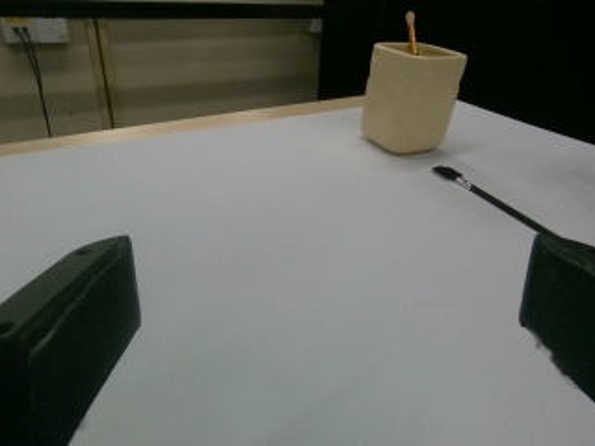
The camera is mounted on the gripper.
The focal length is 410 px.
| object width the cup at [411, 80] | 9.6 cm |
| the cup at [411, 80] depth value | 42.2 cm |
